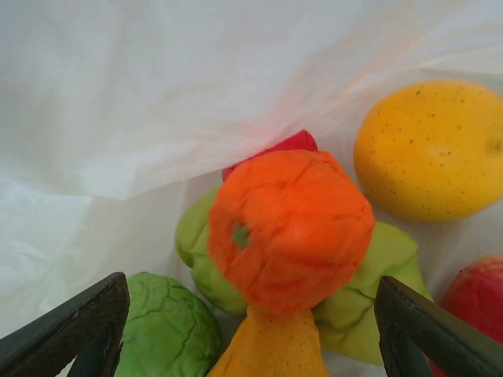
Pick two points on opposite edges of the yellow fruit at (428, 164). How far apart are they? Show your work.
Actual size ≈ 7.2 cm
Edges: (428, 82), (428, 221)
Apparent size = 221 - 82 = 139 px
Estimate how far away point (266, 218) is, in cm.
9.7
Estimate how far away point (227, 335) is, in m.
0.176
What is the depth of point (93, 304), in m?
0.076
